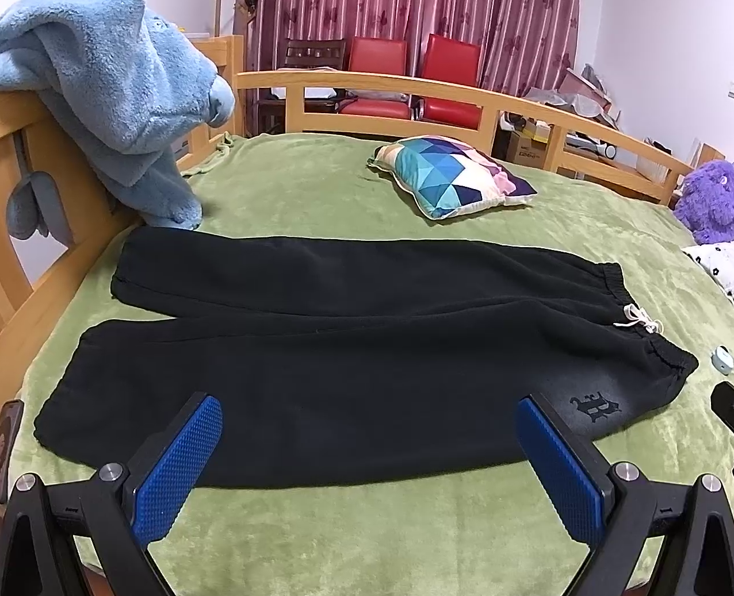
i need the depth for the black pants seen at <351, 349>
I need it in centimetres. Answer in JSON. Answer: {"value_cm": 43.8}
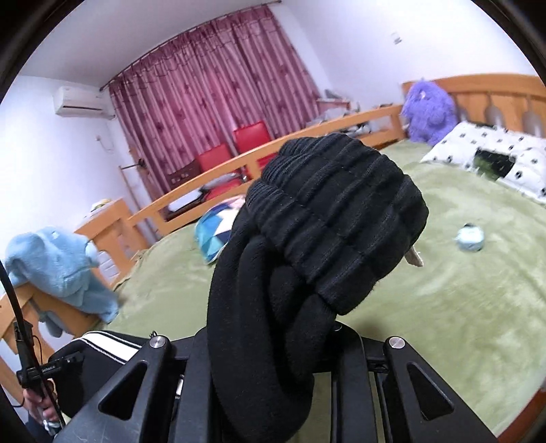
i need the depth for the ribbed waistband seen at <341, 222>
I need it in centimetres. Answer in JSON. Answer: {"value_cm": 7.2}
